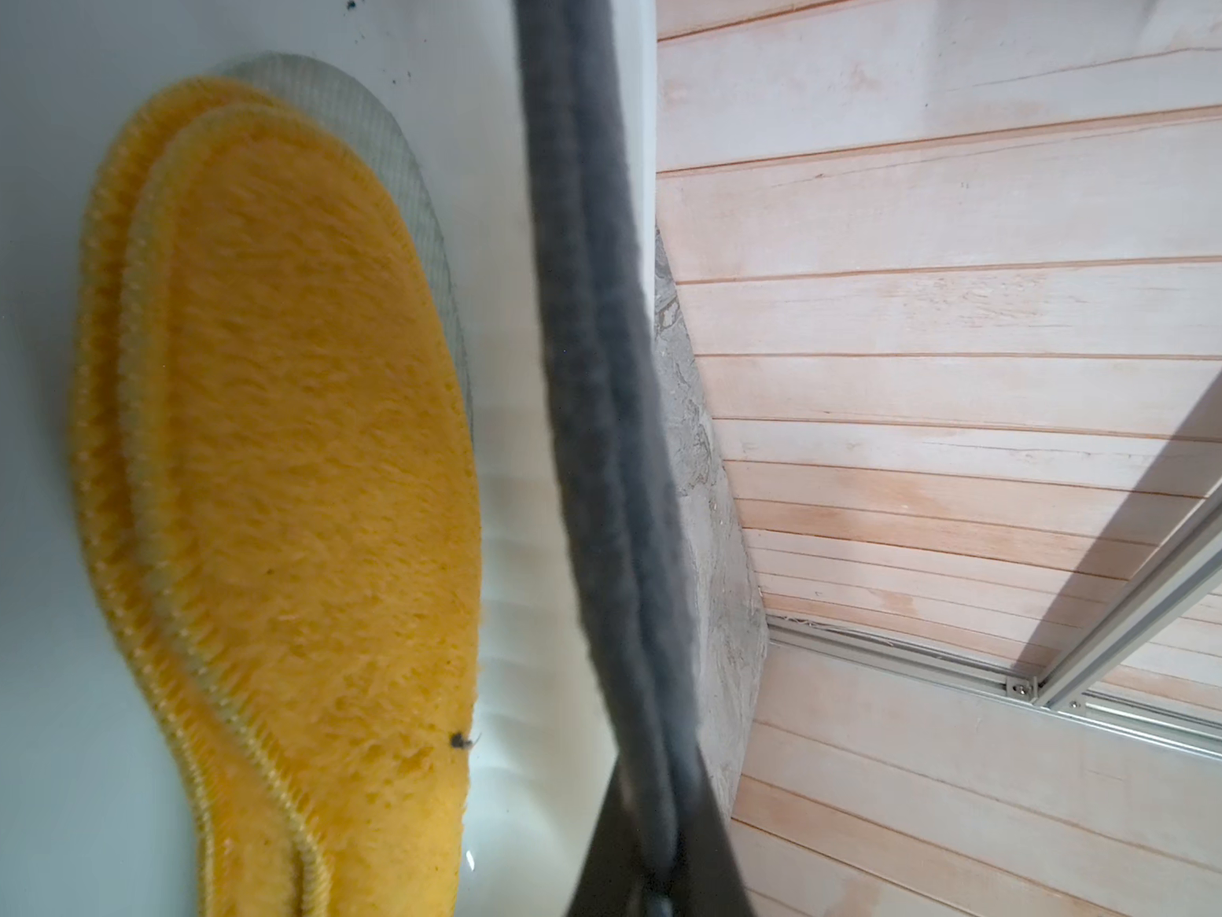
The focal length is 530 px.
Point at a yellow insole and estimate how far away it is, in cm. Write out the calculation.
Pixel: (295, 433)
Opposite edges: (136, 536), (476, 491)
Size in the image = sqrt((476 - 136)**2 + (536 - 491)**2) = 343 px
Real size ~ 7.5 cm
Depth = focal length * real size / size in the image = 530 * 7.5 / 343 = 11.6 cm
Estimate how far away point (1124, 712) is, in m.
0.666
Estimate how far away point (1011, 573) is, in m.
0.561
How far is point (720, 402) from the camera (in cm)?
47.2
